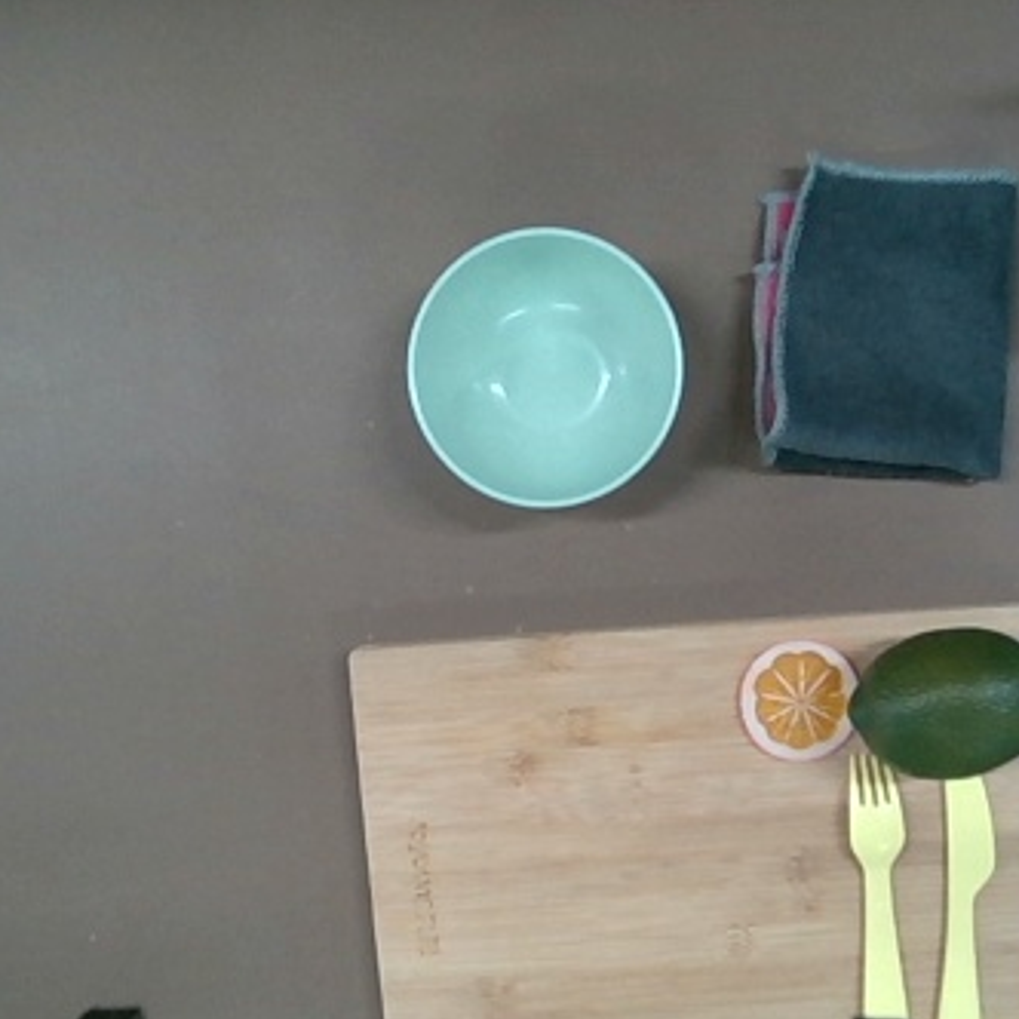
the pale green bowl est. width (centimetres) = 12.3
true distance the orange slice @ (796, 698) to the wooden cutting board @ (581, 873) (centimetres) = 13.5
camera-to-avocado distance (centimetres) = 50.6
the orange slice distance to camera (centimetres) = 56.3
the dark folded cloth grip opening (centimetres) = 11.9
